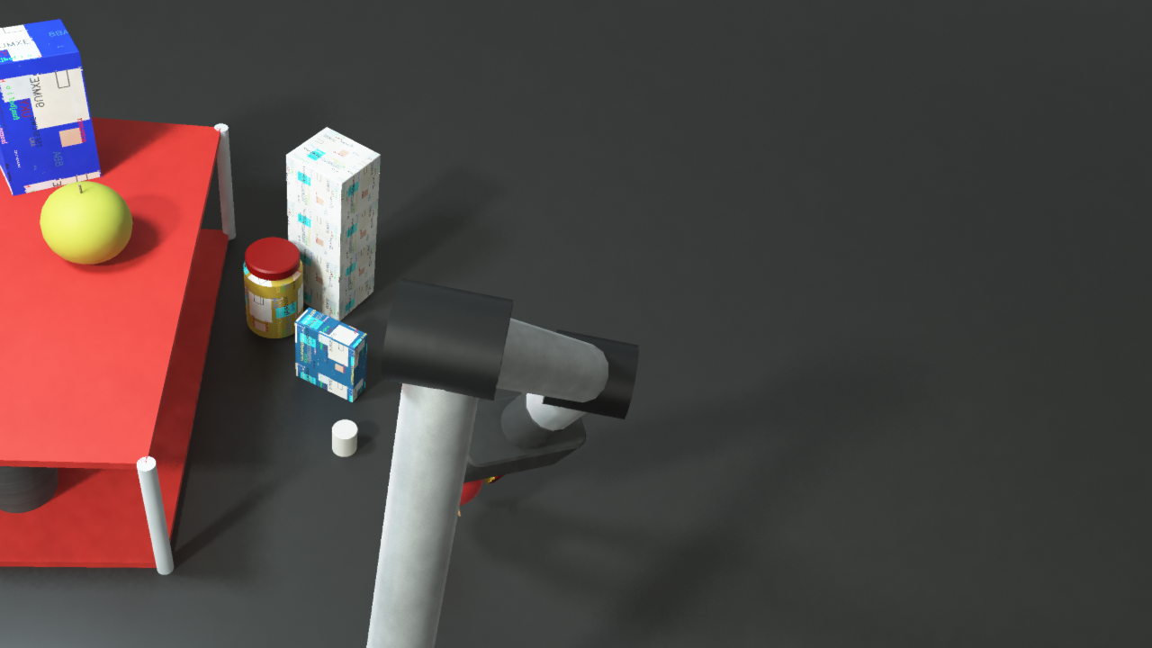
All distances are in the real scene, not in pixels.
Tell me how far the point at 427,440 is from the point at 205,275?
0.805 metres

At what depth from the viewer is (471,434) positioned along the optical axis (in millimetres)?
633

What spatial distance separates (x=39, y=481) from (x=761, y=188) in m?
1.074

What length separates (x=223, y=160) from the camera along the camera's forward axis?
129.2 cm

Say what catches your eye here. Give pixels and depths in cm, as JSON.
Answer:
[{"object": "jar", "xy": [273, 287], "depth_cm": 121.3}]

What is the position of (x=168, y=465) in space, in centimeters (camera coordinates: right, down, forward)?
(-42.4, 14.8, 112.4)

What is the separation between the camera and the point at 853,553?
120.5 cm

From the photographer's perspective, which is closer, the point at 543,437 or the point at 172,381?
the point at 543,437

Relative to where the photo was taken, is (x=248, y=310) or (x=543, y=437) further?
(x=248, y=310)

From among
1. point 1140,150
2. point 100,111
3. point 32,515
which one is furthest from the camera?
point 1140,150

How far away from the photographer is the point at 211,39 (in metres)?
1.682

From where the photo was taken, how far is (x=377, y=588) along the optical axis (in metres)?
0.686

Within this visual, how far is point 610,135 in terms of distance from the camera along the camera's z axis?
66.30 inches

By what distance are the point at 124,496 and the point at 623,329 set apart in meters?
0.620

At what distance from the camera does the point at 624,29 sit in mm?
1916

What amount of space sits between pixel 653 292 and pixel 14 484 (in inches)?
31.16

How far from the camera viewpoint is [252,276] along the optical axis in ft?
3.980

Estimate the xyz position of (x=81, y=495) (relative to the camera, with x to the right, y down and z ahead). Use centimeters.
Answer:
(-49.6, 17.2, 108.2)
